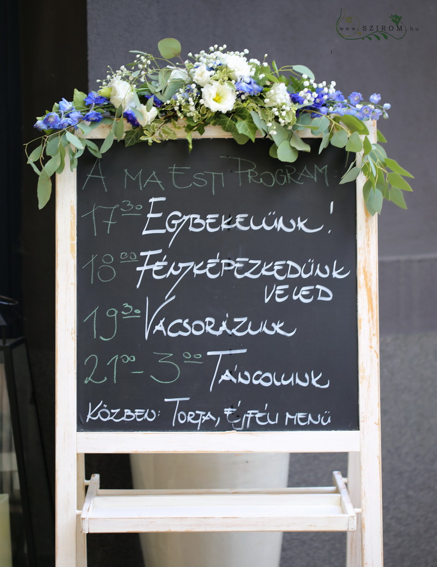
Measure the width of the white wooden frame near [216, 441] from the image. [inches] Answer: 21.8 inches.
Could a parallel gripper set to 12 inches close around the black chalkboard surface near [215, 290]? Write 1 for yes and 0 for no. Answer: 0
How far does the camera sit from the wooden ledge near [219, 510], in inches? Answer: 45.2 inches.
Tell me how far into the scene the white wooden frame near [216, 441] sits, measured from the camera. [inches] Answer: 45.4 inches.
